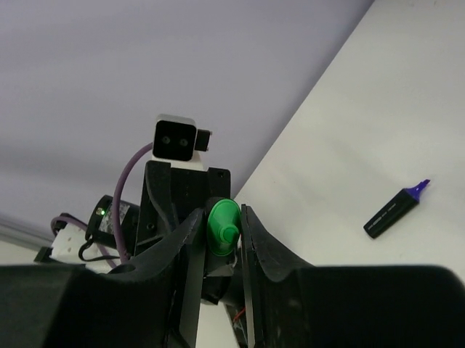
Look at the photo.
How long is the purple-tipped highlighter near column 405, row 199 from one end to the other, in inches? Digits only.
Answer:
3.9
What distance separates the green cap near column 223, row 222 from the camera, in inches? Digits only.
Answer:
4.7
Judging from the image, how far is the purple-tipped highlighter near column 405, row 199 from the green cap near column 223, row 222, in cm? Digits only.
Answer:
32.0
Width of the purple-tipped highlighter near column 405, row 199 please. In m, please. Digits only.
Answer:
0.023
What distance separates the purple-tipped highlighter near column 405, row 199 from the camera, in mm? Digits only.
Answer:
353
